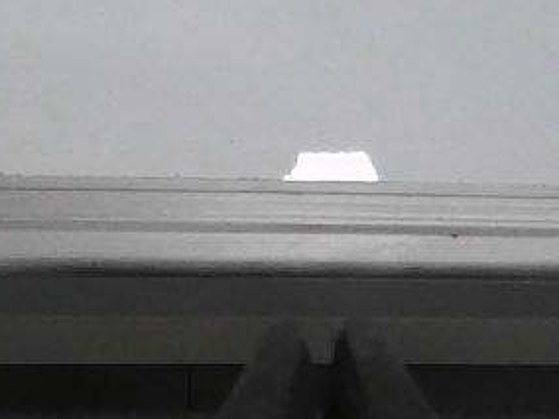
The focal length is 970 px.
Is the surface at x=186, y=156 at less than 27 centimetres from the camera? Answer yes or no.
yes

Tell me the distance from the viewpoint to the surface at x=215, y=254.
I'd say 20.4 centimetres.

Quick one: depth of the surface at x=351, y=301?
It's roughly 21.2 centimetres from the lens.

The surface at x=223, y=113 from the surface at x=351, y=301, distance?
4.9 centimetres or so.

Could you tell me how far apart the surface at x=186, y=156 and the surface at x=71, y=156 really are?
That's roughly 2.4 centimetres.

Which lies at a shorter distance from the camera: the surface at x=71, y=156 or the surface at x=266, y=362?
That would be the surface at x=266, y=362.

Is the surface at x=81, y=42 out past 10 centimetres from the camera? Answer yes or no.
yes

